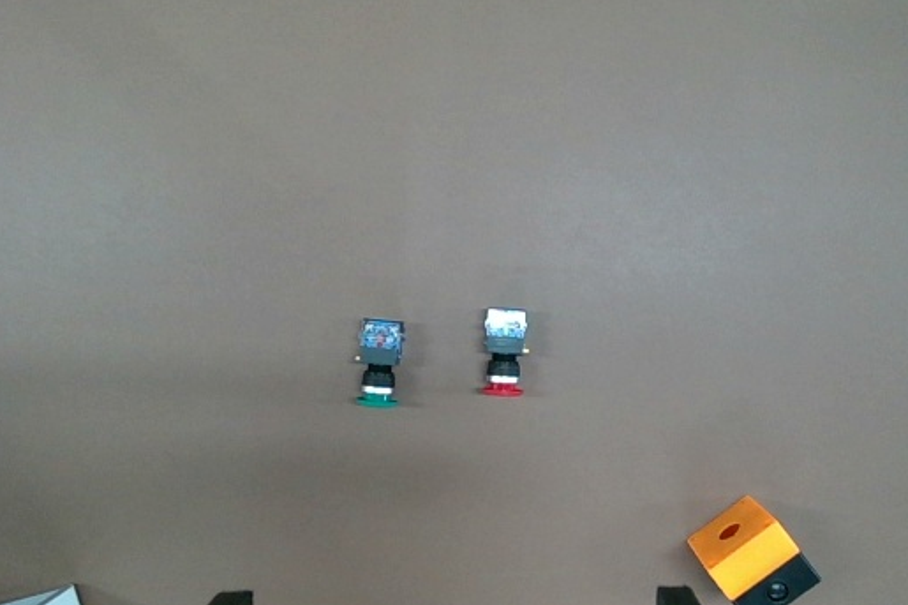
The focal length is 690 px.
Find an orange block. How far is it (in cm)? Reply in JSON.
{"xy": [741, 547], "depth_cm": 56.5}
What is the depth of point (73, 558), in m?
0.656
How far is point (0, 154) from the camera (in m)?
0.621
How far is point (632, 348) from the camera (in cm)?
62.3
